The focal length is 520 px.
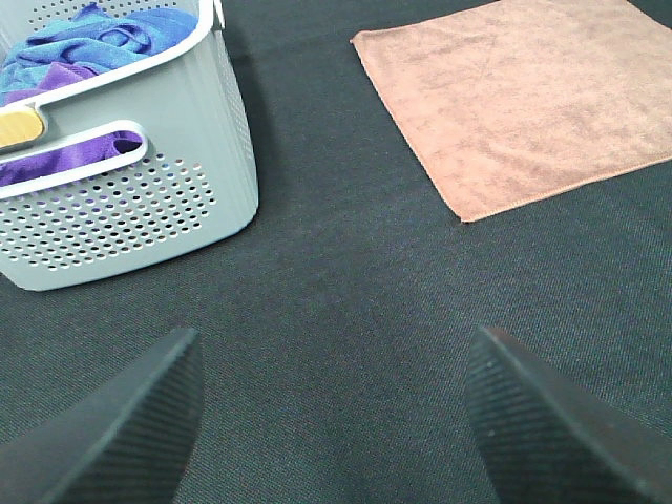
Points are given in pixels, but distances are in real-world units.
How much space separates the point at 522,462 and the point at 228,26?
2.414ft

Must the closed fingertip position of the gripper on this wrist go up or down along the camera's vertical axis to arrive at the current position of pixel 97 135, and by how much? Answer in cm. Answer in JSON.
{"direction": "up", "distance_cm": 9.4}

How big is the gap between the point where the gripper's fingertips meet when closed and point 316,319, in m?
0.292

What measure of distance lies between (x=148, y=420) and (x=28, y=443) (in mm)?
20

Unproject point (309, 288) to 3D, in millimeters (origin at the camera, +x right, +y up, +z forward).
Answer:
(-21, -49, 430)

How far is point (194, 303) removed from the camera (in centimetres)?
43.5

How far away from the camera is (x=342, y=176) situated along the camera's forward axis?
50.9 cm

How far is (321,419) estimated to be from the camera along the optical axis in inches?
14.12

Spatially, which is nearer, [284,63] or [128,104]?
[128,104]

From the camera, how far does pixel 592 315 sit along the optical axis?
383 mm

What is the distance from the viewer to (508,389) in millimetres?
98

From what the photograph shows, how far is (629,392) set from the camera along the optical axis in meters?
0.344

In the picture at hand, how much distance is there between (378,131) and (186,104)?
0.238 meters

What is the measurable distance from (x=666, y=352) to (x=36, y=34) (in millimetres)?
663

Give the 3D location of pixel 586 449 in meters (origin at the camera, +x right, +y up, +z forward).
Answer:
(0.035, -0.030, 0.072)

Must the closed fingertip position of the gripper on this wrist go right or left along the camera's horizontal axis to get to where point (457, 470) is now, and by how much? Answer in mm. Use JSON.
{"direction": "right", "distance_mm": 77}

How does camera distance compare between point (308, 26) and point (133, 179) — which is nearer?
point (133, 179)

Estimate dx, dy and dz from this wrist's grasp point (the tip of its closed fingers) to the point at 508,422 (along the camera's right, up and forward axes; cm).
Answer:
(3.3, -0.5, -2.3)

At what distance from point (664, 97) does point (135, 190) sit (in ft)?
1.659

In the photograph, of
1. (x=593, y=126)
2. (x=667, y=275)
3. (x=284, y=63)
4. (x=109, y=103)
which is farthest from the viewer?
(x=284, y=63)

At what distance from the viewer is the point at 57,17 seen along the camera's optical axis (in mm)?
619

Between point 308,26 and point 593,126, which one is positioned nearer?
point 593,126

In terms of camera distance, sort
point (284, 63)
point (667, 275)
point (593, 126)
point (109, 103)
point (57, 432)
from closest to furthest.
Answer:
1. point (57, 432)
2. point (109, 103)
3. point (667, 275)
4. point (593, 126)
5. point (284, 63)

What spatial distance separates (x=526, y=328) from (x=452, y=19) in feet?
1.455

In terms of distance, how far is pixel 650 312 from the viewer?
37.8 cm

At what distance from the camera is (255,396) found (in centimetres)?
37.6

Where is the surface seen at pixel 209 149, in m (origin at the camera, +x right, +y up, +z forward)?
(-0.095, 0.061, 0.395)
